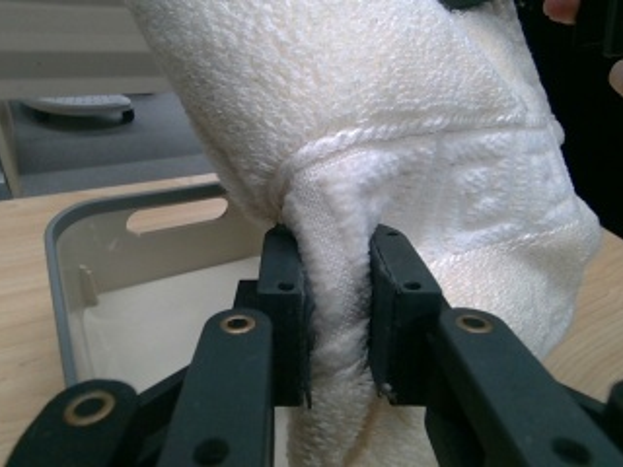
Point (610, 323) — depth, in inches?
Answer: Approximately 17.0 in
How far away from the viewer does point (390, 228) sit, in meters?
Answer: Approximately 0.103 m
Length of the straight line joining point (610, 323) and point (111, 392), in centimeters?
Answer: Approximately 49.9 cm
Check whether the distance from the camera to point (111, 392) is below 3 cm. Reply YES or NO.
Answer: NO
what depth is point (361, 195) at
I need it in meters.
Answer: Approximately 0.096 m
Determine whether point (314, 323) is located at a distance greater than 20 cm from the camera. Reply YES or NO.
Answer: NO
